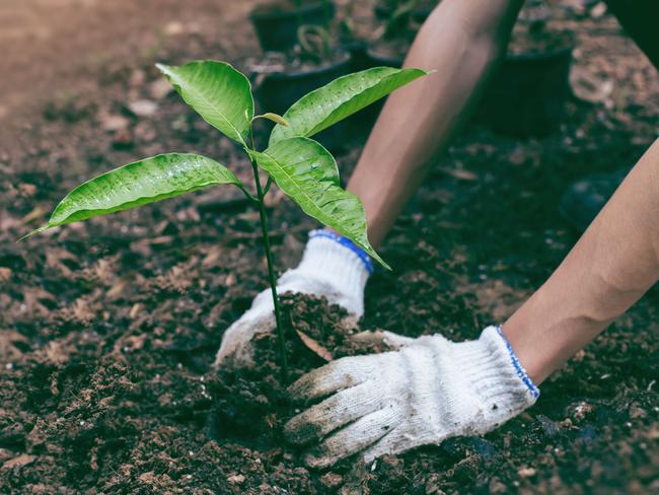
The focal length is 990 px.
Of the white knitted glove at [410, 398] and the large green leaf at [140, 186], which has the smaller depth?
large green leaf
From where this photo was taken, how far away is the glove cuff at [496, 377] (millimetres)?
829
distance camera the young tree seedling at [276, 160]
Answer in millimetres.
689
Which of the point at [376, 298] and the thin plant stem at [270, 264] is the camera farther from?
point at [376, 298]
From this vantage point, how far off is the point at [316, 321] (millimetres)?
892
